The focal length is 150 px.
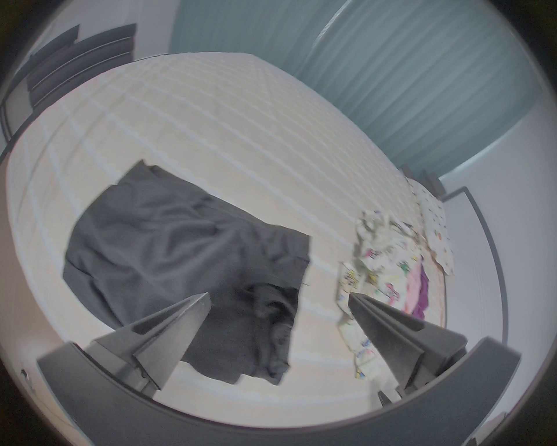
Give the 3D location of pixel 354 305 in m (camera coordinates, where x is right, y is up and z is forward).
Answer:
(0.048, -0.051, 0.081)

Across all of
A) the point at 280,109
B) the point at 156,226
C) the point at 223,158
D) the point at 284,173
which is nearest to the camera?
the point at 156,226

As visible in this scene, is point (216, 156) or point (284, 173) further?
point (284, 173)

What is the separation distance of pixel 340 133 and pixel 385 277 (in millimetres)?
639

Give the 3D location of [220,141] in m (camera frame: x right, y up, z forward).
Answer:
(-0.111, 0.159, 0.262)

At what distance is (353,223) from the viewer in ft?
1.163

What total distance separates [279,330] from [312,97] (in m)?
1.026

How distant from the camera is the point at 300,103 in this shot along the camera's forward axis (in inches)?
21.17

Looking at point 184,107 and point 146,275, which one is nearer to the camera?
point 146,275

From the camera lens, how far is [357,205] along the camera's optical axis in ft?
1.301

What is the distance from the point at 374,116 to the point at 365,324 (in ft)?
5.110

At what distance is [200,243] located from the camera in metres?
0.164

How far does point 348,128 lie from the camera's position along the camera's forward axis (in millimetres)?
715

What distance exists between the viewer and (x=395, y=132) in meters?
1.005

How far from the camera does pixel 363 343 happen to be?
0.187 metres

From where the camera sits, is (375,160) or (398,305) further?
(375,160)

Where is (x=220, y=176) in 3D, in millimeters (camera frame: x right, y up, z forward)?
(-94, 76, 234)

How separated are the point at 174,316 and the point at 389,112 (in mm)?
1631

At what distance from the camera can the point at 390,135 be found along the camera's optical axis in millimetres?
1047

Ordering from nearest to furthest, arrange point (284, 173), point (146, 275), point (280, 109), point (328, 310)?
point (146, 275) → point (328, 310) → point (284, 173) → point (280, 109)

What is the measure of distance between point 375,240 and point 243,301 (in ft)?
0.920

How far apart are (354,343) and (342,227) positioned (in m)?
0.234

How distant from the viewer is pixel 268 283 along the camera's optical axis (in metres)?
0.188
